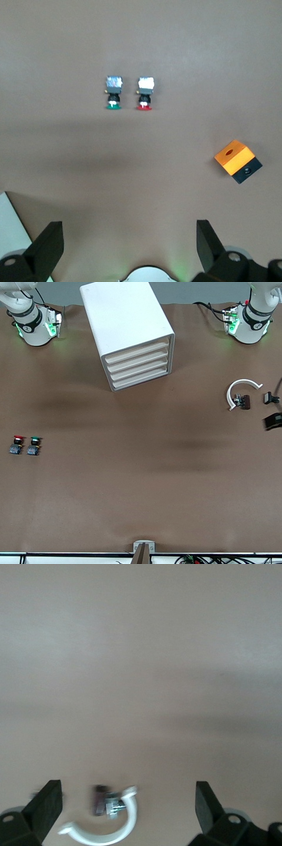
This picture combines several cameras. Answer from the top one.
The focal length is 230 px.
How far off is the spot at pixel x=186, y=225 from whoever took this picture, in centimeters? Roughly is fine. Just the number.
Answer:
66
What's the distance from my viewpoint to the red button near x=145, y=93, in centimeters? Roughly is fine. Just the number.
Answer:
55
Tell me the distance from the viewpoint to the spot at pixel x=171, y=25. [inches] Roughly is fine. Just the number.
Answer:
21
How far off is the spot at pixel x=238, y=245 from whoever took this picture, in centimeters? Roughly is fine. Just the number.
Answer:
67
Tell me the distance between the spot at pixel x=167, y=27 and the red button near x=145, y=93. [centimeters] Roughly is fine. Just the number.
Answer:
16
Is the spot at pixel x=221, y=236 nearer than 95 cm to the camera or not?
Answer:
Yes.
